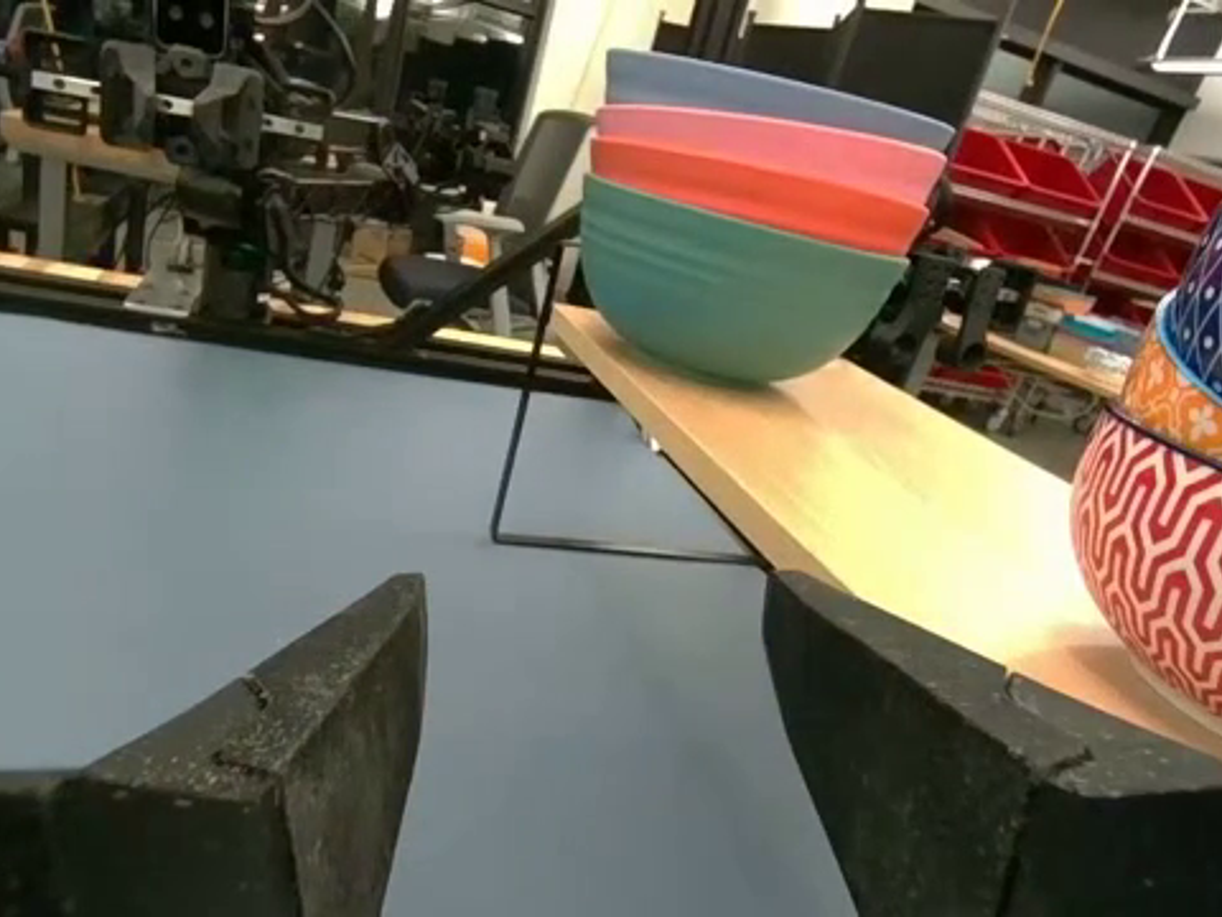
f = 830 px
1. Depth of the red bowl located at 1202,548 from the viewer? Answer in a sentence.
From the viewpoint of this photo, the red bowl located at 1202,548 is 0.158 metres away.
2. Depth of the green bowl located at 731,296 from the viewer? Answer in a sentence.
From the viewpoint of this photo, the green bowl located at 731,296 is 0.313 metres away.
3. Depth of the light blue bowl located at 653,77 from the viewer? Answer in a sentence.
From the viewpoint of this photo, the light blue bowl located at 653,77 is 0.317 metres away.
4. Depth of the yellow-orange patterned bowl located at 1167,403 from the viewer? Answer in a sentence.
From the viewpoint of this photo, the yellow-orange patterned bowl located at 1167,403 is 0.169 metres away.
